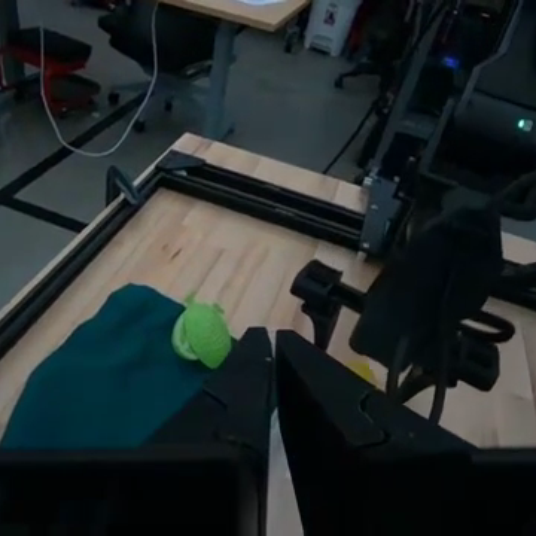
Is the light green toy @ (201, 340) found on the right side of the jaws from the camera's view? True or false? False
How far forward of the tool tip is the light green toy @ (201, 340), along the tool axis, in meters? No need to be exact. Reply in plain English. Moving straight along its axis, the tool tip reaches the level of the light green toy @ (201, 340) after 0.33 meters.
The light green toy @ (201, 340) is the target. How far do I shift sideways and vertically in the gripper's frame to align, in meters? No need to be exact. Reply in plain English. To center the light green toy @ (201, 340) on the tool axis, the gripper moves 0.04 meters to the left and 0.17 meters down.
